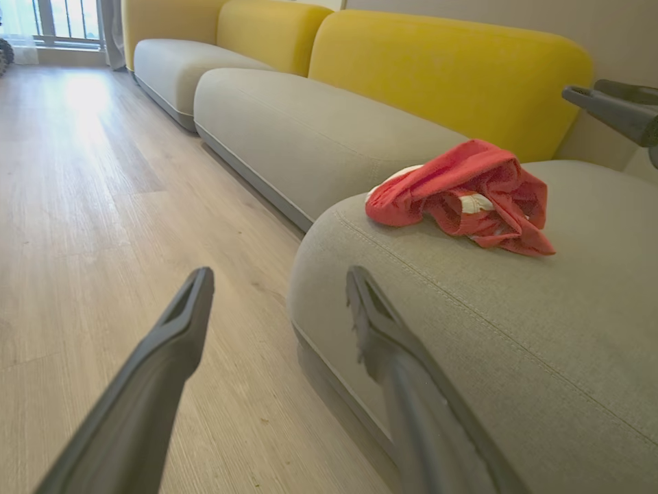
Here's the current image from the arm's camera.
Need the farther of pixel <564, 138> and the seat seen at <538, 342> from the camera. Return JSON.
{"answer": "pixel <564, 138>"}
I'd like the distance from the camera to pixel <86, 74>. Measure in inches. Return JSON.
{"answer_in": 94.6}
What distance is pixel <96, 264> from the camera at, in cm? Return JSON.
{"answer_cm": 77.2}
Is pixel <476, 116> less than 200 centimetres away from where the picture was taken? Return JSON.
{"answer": true}
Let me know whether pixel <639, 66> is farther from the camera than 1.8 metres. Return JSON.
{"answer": false}
